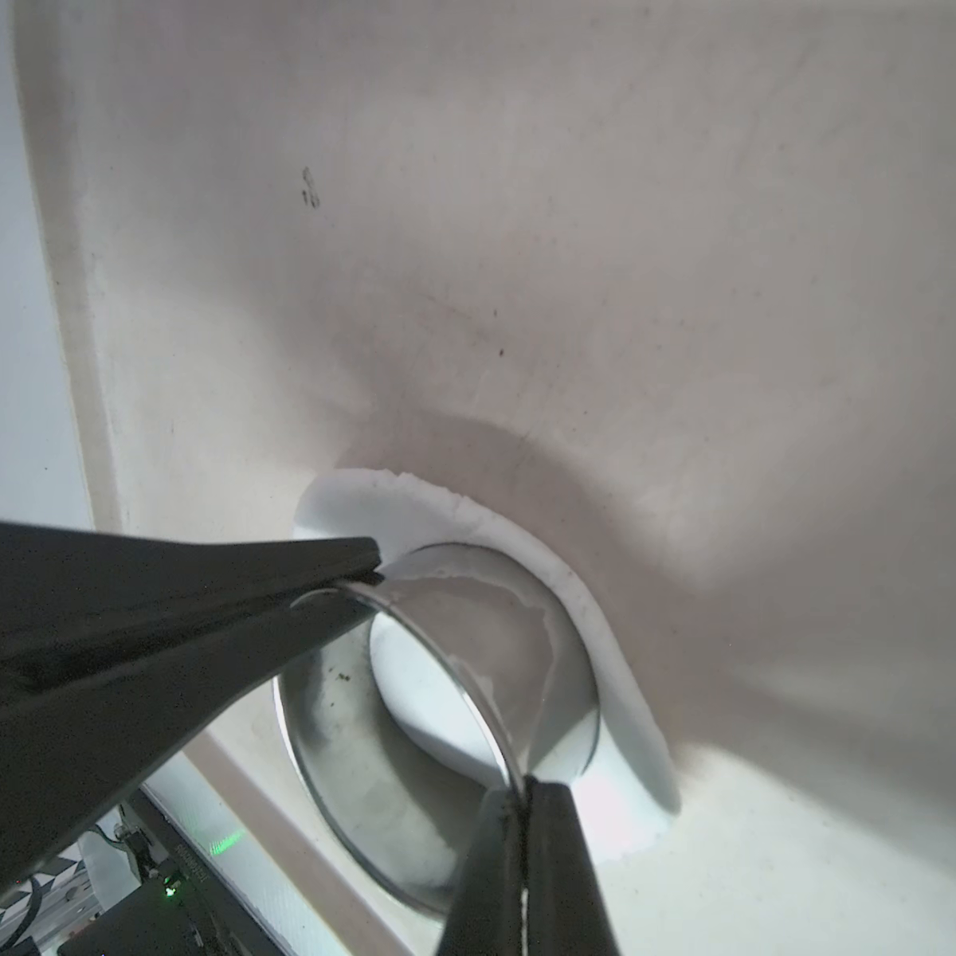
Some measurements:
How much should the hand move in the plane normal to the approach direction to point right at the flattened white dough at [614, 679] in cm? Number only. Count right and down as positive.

[2.3, -0.8]

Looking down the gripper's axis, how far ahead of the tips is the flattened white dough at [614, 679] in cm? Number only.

1.9

